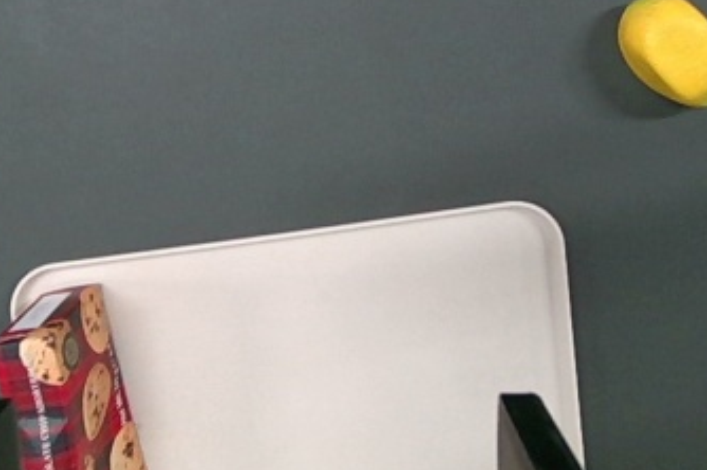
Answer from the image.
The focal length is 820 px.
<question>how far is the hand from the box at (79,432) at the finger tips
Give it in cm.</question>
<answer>about 39 centimeters</answer>
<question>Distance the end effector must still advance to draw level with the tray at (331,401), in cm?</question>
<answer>about 38 centimeters</answer>
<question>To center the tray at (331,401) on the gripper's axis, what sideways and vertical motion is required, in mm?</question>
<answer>right by 27 millimeters, down by 200 millimeters</answer>
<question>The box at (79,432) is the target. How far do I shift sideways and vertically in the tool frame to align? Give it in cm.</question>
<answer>left by 13 centimeters, down by 19 centimeters</answer>
